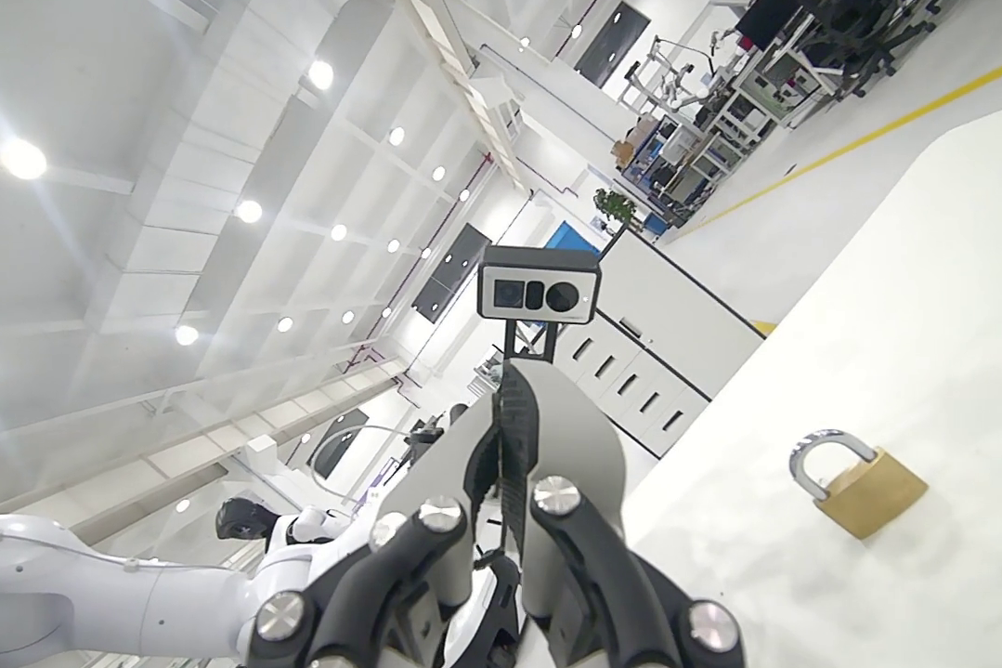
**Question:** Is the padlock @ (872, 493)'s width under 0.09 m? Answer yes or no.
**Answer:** yes

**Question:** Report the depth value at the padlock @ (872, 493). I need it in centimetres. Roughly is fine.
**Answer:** 22 cm, roughly.

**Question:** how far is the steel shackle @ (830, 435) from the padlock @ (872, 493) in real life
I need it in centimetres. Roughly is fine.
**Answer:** Around 4 cm, point to point.

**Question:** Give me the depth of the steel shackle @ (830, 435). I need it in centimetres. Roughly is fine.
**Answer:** It's about 22 cm away.

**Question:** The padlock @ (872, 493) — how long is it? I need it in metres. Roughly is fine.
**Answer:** Maybe 0.06 m.

